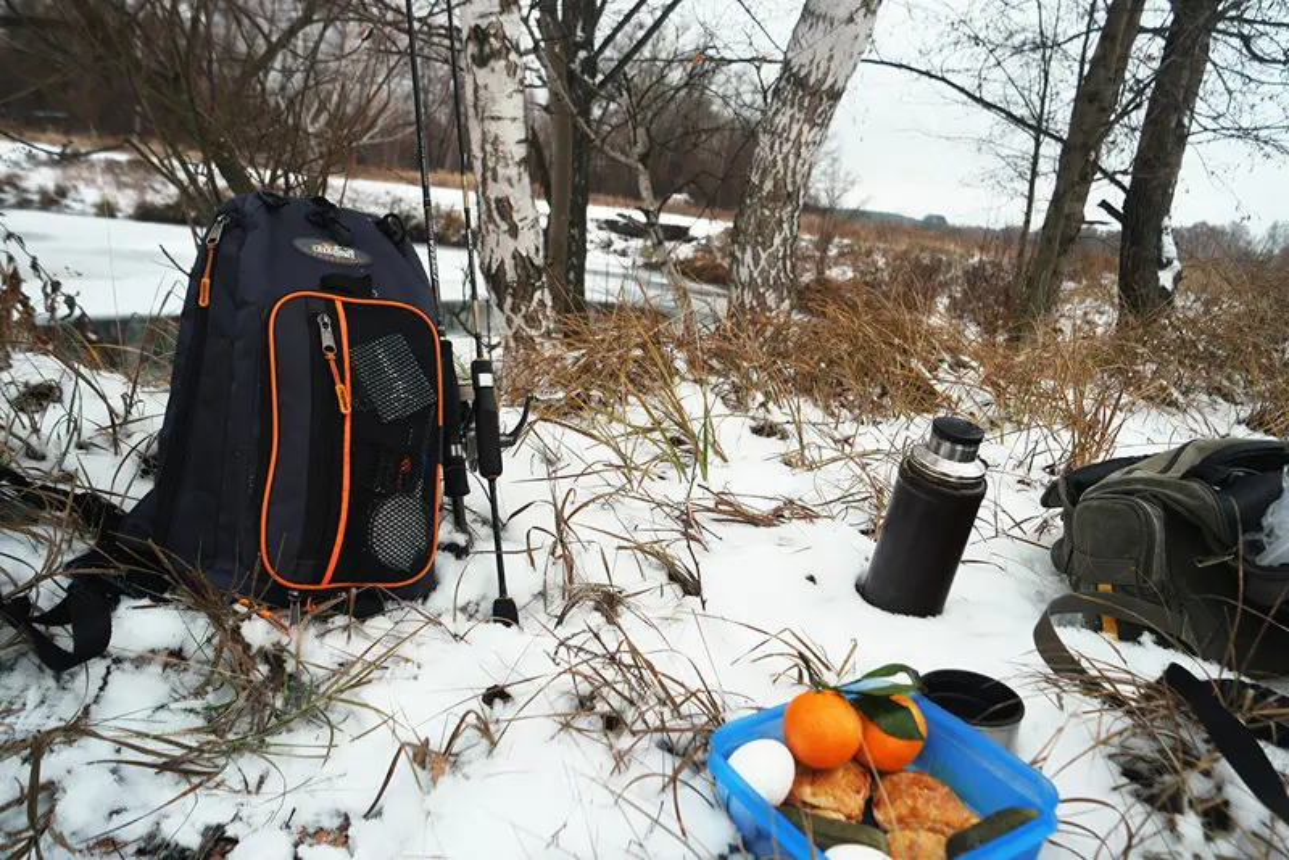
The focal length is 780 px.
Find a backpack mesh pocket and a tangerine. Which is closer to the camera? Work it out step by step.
Backpack mesh pocket: pixel (390, 448), depth ≈ 85.0 cm
Tangerine: pixel (822, 728), depth ≈ 62.4 cm
Comparison: 62.4 < 85.0
Closer to the camera: tangerine
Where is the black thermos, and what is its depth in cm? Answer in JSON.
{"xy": [927, 522], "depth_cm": 85.6}
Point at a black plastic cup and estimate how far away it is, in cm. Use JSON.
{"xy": [977, 702], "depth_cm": 71.8}
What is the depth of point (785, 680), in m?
0.81
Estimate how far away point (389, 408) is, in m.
0.85
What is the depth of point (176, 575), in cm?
82.5
